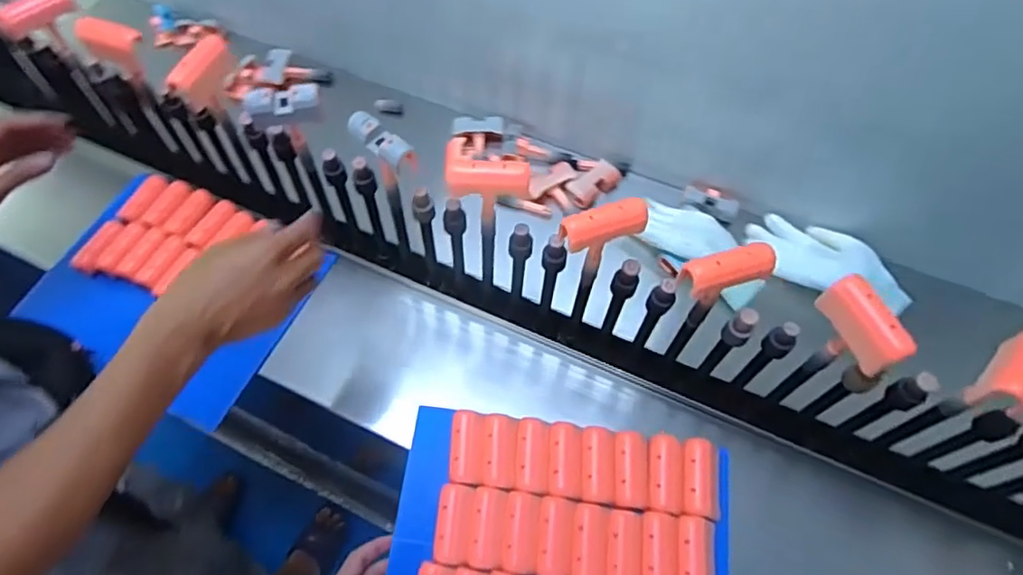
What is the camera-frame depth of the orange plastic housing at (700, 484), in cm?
61.5
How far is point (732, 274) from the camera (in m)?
0.497
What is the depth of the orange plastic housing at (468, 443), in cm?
63.7
